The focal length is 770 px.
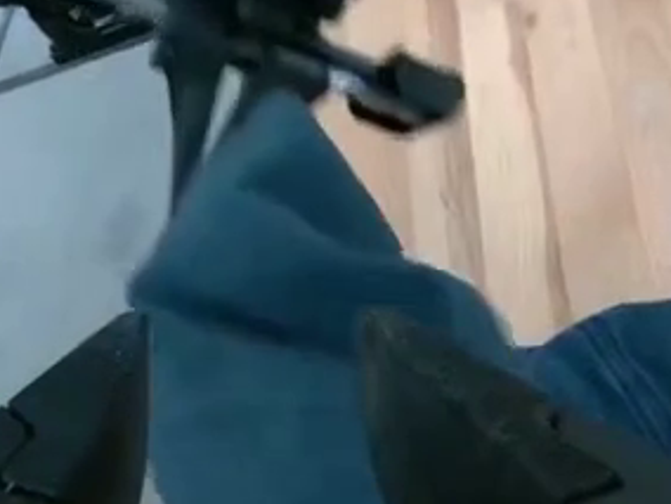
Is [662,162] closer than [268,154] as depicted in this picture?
No

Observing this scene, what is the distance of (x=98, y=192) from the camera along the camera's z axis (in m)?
1.940

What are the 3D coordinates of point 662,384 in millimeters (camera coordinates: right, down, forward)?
(153, 62, 408)

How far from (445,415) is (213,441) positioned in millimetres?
159

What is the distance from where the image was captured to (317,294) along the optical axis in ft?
0.761

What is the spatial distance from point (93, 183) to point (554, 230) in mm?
1640

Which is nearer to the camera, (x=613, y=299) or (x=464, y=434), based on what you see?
(x=464, y=434)

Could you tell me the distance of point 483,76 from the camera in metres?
0.618

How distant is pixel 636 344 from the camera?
42.2cm

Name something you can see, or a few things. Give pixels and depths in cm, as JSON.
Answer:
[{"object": "hat", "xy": [646, 396], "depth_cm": 40.5}, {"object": "peak", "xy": [230, 166], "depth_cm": 24.5}]

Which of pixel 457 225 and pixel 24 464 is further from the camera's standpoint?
pixel 457 225

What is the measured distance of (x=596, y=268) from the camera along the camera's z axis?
1.680 feet

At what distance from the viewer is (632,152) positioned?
541mm

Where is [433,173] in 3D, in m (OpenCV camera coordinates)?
(0.069, -0.059, 0.592)

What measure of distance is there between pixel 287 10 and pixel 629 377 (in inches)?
9.70

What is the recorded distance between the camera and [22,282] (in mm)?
1889

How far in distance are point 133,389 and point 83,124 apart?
218.1 centimetres

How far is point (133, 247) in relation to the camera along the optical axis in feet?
5.891
